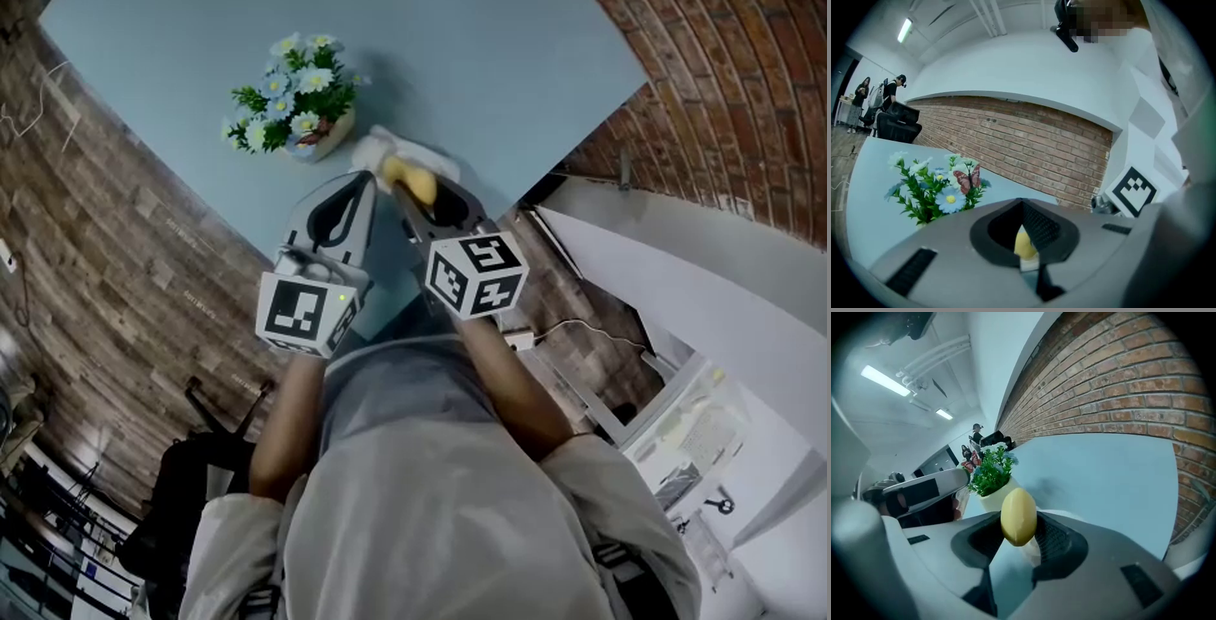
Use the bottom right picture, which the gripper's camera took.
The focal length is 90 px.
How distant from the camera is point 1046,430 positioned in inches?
35.05

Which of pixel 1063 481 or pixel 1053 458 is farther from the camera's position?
pixel 1053 458

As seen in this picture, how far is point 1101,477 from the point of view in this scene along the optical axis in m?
0.20

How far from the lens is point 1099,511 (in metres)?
0.14

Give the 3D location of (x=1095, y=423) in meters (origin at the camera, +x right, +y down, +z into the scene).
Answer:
(0.425, -0.253, 0.412)

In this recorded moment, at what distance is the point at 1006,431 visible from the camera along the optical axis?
8.285 ft

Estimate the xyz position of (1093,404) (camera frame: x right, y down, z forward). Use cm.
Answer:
(38.5, -33.9, 36.1)

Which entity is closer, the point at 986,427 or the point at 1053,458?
the point at 1053,458

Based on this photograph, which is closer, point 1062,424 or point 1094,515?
point 1094,515

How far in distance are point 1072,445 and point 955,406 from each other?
4453 mm

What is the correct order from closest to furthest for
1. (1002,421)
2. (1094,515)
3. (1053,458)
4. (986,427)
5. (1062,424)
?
(1094,515) → (1053,458) → (1062,424) → (1002,421) → (986,427)

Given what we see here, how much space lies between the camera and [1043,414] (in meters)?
0.79

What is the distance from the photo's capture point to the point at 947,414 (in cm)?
258.8

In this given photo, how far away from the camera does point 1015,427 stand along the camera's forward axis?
1704 mm

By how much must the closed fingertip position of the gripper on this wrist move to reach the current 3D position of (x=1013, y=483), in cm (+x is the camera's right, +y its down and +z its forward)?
(-1.7, -0.9, 12.9)

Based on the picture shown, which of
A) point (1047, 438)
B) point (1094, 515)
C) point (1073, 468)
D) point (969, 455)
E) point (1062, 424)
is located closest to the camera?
point (1094, 515)

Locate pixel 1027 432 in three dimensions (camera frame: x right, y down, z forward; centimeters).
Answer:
(8.1, -52.7, 133.1)

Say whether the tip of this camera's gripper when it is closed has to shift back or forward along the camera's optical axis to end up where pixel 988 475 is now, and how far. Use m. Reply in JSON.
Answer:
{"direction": "forward", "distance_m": 0.103}

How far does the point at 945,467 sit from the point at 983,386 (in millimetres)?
4503

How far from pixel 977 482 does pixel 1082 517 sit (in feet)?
0.82

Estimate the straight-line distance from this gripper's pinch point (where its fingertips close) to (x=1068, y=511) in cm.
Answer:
13.6

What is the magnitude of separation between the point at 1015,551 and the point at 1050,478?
0.773 feet

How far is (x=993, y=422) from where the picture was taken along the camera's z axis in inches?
109.31

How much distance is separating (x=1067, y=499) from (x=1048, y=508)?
53mm

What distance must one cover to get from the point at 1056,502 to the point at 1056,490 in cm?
4.3

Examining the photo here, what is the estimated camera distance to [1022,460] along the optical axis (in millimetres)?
611

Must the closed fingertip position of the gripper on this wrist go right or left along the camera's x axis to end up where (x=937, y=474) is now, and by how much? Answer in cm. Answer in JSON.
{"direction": "left", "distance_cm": 8.1}
